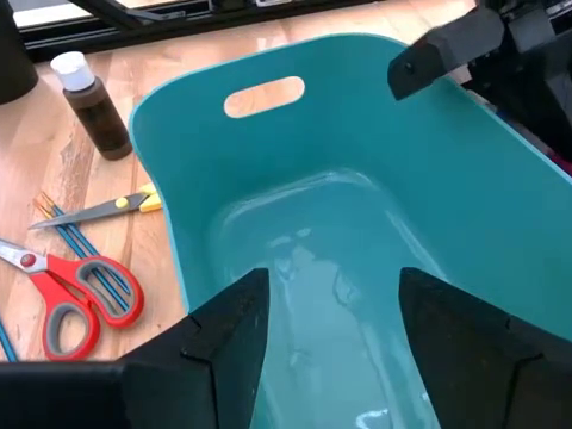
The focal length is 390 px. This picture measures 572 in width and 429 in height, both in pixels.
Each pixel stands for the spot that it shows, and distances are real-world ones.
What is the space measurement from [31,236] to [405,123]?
1.071 ft

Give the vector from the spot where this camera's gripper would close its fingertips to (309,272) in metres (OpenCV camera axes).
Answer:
(0.004, 0.024, 0.176)

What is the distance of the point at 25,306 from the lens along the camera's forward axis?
0.973 ft

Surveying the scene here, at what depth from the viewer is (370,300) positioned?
267 millimetres

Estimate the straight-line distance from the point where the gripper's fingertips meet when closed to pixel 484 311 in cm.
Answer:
4.3

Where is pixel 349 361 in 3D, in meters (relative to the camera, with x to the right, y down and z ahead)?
(0.041, 0.094, 0.243)

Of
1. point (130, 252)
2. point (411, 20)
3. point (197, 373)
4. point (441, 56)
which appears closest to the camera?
point (197, 373)

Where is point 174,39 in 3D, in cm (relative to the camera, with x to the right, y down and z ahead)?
(-15.5, -24.3, 53.9)

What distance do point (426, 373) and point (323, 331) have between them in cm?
17.4

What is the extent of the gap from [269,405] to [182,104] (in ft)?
0.64

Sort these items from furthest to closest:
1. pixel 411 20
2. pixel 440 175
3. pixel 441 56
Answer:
pixel 411 20, pixel 440 175, pixel 441 56

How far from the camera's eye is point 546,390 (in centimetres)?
5.1

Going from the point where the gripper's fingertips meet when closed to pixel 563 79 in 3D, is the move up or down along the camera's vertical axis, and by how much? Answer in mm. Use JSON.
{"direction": "up", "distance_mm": 87}

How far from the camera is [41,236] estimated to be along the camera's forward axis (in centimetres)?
33.9

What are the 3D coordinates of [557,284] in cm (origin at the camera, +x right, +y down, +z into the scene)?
(13.7, 3.5, 18.9)

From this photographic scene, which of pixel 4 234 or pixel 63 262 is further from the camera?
pixel 4 234

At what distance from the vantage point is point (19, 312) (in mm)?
293

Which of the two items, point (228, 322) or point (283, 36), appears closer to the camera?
point (228, 322)

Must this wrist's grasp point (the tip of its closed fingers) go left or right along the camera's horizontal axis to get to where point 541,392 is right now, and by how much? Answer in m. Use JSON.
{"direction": "right", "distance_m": 0.022}

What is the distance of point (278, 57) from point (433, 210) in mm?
151

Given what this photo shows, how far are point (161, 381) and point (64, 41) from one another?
24.34 inches

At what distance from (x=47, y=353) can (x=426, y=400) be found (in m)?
0.25

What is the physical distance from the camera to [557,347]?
6.1cm

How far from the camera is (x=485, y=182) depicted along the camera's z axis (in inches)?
8.74

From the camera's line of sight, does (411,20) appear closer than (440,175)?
No

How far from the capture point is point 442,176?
0.25m

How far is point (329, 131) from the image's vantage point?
318 mm
